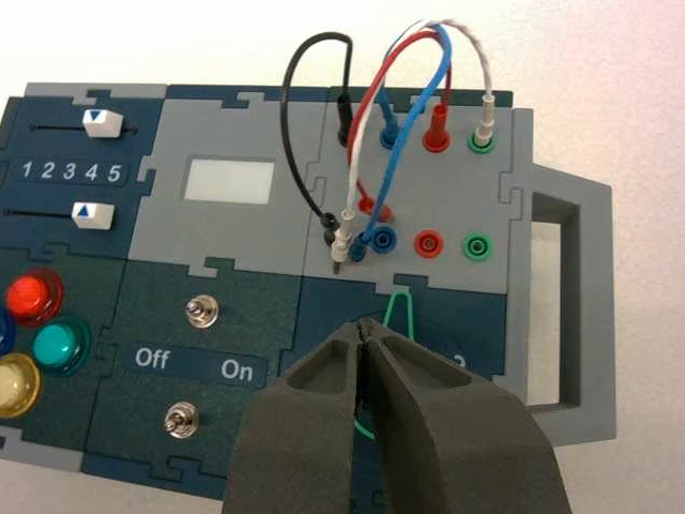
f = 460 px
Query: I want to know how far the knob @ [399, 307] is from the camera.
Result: 221 mm.
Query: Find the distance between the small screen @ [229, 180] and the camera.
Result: 252 mm.
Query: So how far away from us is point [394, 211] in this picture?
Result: 234 mm.
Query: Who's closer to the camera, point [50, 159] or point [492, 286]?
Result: Point [492, 286].
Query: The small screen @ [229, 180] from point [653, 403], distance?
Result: 283 mm.
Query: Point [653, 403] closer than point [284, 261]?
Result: No.
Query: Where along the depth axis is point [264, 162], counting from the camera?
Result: 252 mm.
